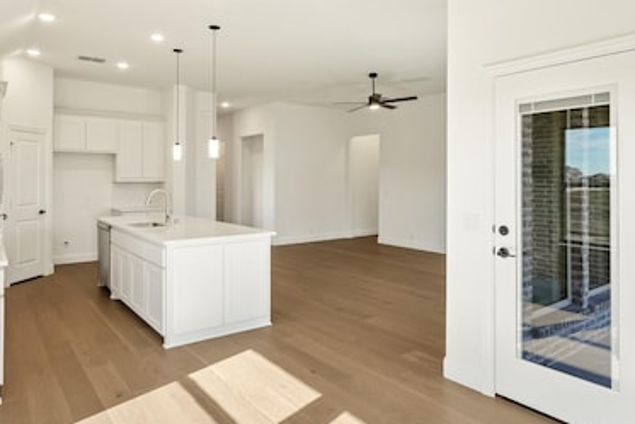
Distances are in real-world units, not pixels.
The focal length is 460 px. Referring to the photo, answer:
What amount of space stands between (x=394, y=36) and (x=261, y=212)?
5.17 metres

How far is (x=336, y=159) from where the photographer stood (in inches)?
394

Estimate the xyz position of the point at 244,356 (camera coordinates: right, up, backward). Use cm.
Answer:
(-58, -111, -368)

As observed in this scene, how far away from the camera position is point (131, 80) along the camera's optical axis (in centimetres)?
712

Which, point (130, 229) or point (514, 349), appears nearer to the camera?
point (514, 349)

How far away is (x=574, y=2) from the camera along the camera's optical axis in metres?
2.51

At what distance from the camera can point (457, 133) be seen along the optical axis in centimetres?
311

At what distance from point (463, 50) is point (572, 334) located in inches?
72.7

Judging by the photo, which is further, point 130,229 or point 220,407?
point 130,229

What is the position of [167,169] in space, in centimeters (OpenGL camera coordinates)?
(-257, 75, -767)

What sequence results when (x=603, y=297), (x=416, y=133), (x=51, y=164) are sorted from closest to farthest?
(x=603, y=297) < (x=51, y=164) < (x=416, y=133)

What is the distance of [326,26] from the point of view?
474 cm

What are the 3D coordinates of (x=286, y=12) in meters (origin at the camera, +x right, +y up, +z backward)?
(-0.31, 1.95, -4.31)

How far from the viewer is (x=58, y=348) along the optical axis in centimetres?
375

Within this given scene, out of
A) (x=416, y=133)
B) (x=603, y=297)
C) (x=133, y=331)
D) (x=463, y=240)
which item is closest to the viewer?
(x=603, y=297)

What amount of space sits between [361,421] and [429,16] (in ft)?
12.1

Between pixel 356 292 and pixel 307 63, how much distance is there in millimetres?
3127

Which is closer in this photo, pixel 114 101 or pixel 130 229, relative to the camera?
pixel 130 229

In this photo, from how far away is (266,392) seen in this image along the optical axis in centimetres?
310

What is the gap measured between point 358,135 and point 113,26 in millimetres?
6440

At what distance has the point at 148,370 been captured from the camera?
11.1ft

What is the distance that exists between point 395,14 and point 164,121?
474 centimetres

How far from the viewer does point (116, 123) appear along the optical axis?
715 centimetres
